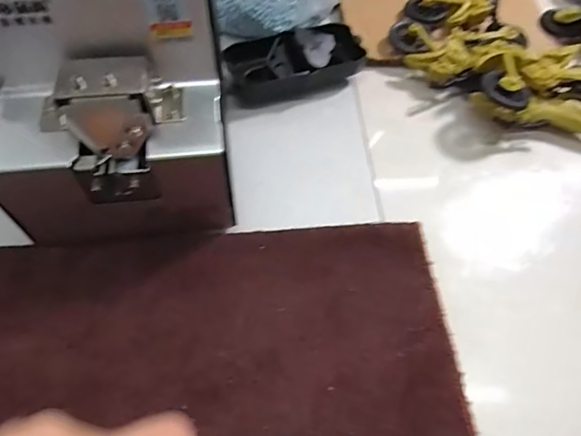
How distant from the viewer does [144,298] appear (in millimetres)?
264

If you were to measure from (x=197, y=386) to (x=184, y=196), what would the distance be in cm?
10.4

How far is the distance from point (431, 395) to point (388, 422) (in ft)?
0.096

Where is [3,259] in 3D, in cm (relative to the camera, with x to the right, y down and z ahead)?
(-17.5, 2.5, 27.0)

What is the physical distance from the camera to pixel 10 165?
0.213m

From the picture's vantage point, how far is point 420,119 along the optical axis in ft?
1.163

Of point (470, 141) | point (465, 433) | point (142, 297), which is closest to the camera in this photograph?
point (465, 433)

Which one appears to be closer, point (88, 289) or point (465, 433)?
point (465, 433)

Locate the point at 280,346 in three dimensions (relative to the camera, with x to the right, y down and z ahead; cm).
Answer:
(-0.6, 7.3, 25.0)

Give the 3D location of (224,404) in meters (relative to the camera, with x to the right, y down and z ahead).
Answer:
(-0.035, 0.099, 0.236)

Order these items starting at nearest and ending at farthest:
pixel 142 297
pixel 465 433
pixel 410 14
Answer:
pixel 465 433, pixel 142 297, pixel 410 14

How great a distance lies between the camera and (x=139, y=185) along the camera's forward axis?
0.779 feet

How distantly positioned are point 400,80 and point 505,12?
135mm

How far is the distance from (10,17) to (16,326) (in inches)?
6.40

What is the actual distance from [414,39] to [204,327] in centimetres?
29.3

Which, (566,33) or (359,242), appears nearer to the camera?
(359,242)

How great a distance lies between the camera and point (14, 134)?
0.227 meters

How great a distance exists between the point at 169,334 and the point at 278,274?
0.072m

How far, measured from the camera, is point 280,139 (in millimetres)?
341

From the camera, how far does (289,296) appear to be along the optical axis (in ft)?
0.869

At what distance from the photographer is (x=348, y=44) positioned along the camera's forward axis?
1.215 ft

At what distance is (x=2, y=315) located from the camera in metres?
0.251

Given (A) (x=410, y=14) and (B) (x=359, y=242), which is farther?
(A) (x=410, y=14)
